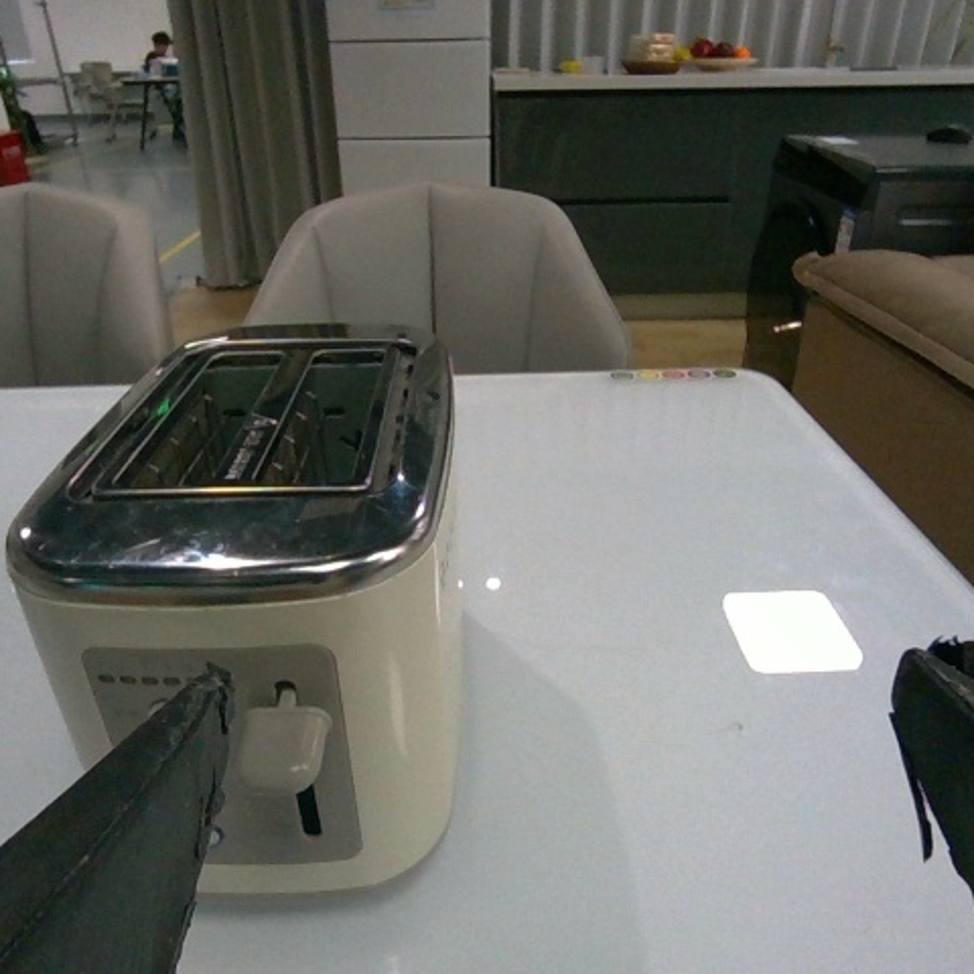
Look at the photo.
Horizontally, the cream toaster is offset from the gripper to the left.
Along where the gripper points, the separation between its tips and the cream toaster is 12.8 centimeters.
